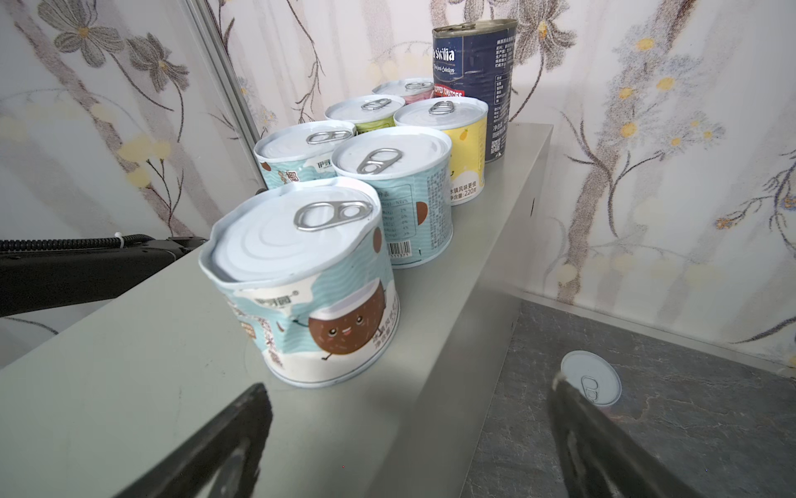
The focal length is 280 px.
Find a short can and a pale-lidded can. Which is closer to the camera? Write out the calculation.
Short can: at (379, 102), depth ≈ 27.0 cm
Pale-lidded can: at (399, 158), depth ≈ 16.5 cm
Comparison: 16.5 < 27.0
Closer: pale-lidded can
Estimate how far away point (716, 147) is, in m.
0.375
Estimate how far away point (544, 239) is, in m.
0.554
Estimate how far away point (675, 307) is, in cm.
50.2
